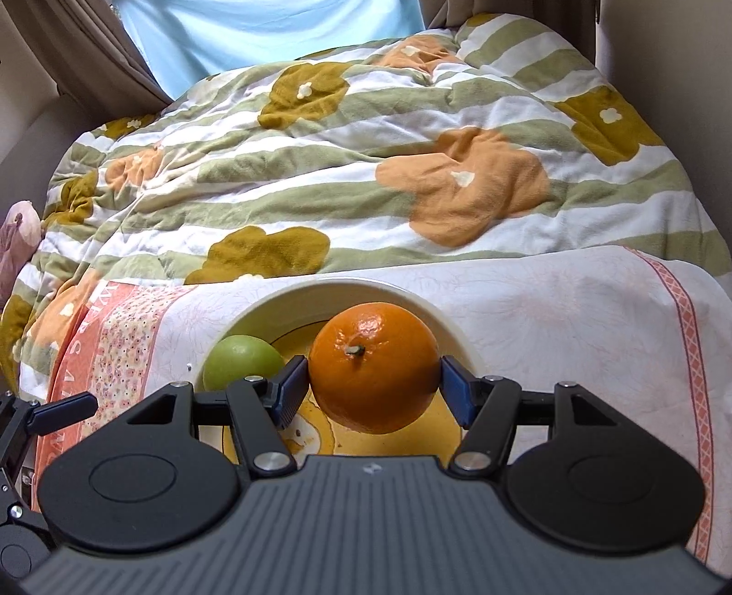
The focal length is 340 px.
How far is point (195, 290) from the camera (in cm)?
32.8
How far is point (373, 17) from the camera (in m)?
0.991
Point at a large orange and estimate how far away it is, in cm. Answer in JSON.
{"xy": [374, 358], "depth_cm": 12.0}
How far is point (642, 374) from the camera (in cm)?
17.1
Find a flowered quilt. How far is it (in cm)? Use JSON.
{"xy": [481, 139], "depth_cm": 55.4}
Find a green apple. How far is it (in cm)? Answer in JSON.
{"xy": [237, 356], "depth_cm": 19.0}
